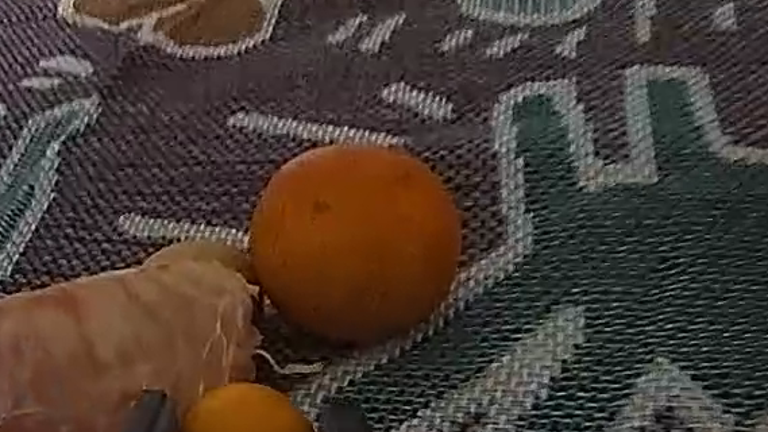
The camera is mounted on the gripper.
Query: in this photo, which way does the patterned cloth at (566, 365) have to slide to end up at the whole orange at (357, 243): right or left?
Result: Left.
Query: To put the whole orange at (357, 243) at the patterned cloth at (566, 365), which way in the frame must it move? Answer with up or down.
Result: Down.
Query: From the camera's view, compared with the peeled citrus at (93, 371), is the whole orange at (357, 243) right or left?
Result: Right.
